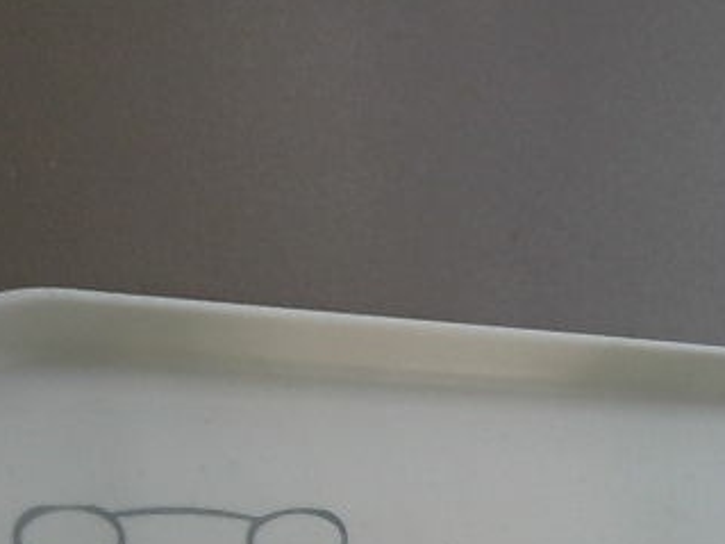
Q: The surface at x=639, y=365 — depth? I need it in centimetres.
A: Roughly 23.4 centimetres
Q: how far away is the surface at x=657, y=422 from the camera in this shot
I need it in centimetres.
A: Roughly 23.7 centimetres
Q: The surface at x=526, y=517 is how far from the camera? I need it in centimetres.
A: Roughly 21.7 centimetres
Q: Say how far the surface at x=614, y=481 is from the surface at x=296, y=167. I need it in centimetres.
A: Roughly 9.8 centimetres
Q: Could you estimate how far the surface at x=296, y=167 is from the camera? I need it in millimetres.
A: Roughly 234 millimetres
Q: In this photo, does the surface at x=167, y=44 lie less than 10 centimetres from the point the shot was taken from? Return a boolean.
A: False
